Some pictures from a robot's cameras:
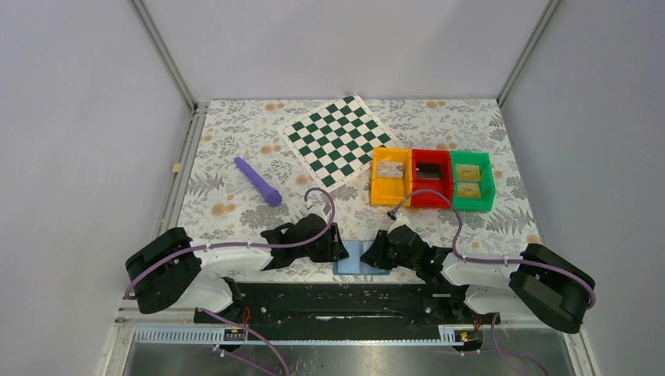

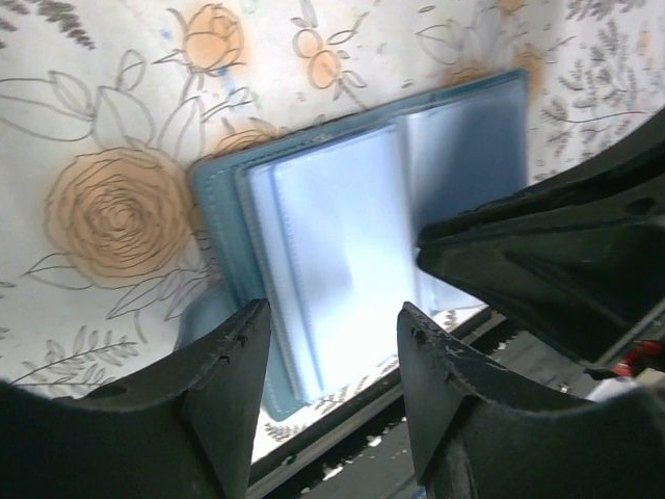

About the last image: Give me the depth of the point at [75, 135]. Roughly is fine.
12 cm
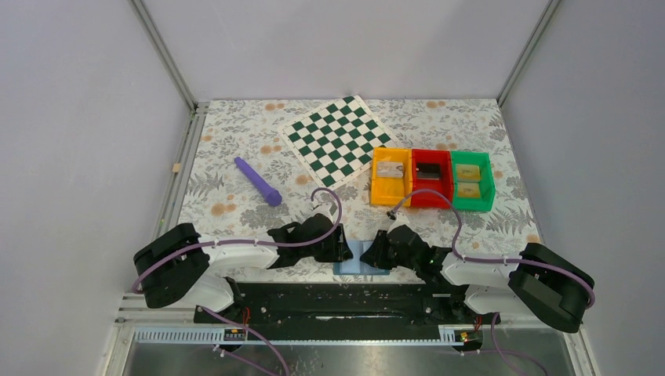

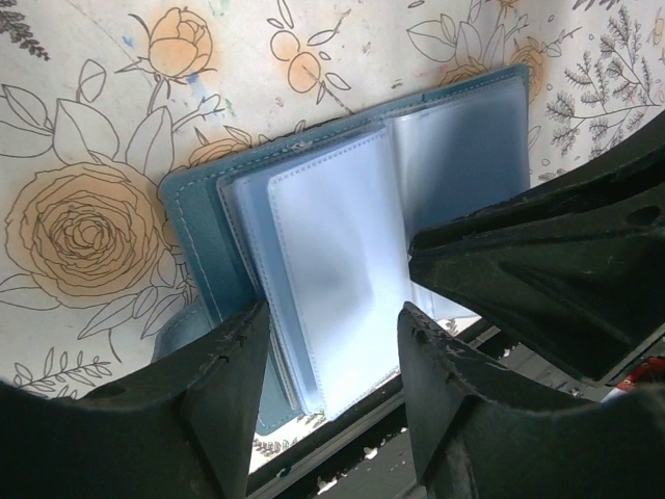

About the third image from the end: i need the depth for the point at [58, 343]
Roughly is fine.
13 cm
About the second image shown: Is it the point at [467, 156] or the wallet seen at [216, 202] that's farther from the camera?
the point at [467, 156]
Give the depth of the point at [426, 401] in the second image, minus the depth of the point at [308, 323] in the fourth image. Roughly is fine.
-6 cm
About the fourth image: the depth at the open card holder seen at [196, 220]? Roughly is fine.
13 cm
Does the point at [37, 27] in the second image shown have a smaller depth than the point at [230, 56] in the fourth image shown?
yes
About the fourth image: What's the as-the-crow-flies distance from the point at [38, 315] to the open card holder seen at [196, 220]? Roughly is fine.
5 cm
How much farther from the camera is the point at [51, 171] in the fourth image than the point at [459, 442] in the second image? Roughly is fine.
4 cm
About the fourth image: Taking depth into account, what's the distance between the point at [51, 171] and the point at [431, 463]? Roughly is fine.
12 cm
